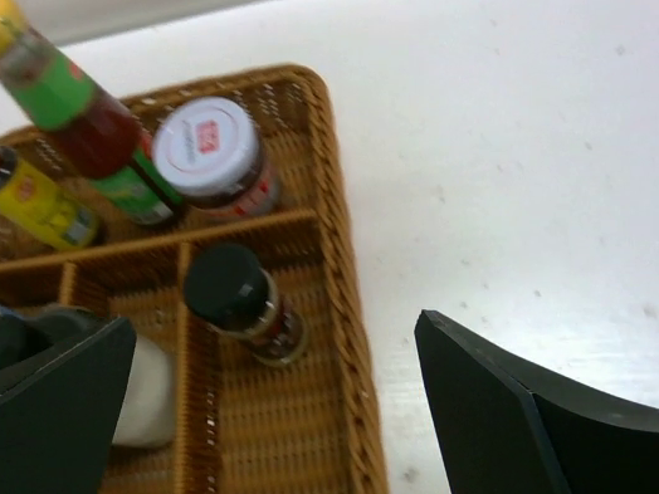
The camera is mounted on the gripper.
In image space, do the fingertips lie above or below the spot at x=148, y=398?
above
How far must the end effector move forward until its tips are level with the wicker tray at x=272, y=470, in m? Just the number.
0.013
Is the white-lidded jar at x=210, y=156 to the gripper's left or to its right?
left
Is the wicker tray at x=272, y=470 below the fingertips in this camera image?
yes
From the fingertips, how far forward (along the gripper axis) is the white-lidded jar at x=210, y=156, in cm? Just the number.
14.6
